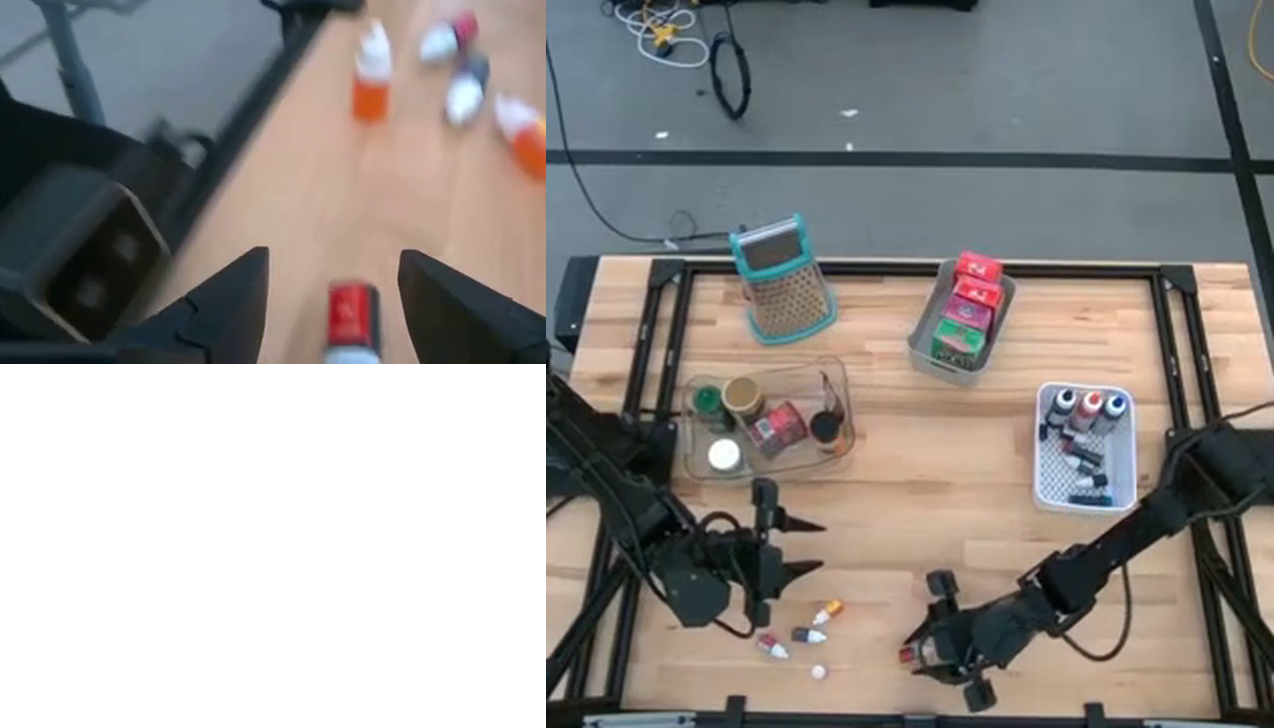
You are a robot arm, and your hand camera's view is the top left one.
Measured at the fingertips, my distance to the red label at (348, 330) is 1.3 in.
